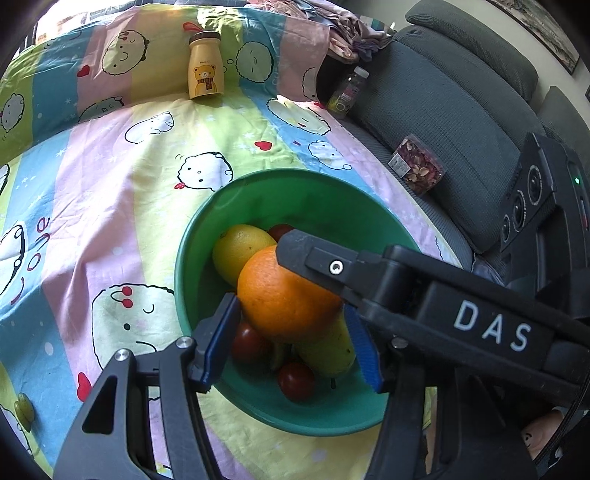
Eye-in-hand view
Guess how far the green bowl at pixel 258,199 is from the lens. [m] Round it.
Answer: 0.19 meters
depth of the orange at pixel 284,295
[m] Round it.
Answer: 0.11 meters
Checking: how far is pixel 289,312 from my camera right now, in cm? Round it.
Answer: 11 centimeters
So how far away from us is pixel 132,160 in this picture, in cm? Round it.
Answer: 20 centimeters
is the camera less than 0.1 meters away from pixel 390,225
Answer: No
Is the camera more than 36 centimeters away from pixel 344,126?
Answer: Yes
